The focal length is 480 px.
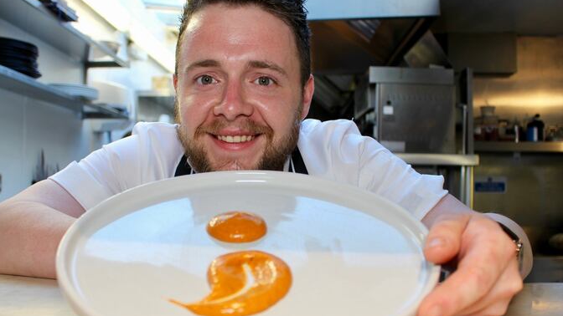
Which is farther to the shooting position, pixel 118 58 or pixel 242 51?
pixel 118 58

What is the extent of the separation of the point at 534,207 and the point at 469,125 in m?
1.23

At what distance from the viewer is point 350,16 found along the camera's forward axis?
143 inches

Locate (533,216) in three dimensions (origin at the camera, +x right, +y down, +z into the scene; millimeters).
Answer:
(2240, 519, 4332)

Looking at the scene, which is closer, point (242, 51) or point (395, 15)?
point (242, 51)

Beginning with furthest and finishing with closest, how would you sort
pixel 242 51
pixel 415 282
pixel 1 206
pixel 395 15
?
pixel 395 15, pixel 242 51, pixel 1 206, pixel 415 282

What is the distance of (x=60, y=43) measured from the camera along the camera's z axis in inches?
127

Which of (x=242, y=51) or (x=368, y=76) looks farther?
(x=368, y=76)

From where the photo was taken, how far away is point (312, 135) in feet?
5.15

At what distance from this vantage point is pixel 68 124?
3.63 metres

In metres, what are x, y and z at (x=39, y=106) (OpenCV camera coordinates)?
(-1.62, -0.35, 3.19)

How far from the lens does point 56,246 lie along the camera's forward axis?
0.84 metres

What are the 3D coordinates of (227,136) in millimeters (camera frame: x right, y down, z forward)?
(-148, -58, 1315)

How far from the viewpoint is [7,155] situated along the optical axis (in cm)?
279

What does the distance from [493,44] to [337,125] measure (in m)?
3.42

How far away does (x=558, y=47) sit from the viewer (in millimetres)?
4522

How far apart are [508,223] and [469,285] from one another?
598mm

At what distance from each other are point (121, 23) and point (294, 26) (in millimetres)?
3396

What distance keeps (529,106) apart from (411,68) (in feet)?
5.25

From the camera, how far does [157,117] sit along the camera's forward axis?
5.61m

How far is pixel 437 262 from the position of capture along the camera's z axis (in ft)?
1.74

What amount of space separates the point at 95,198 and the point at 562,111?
4.47 metres

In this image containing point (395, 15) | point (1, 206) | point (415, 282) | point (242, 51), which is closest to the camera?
point (415, 282)
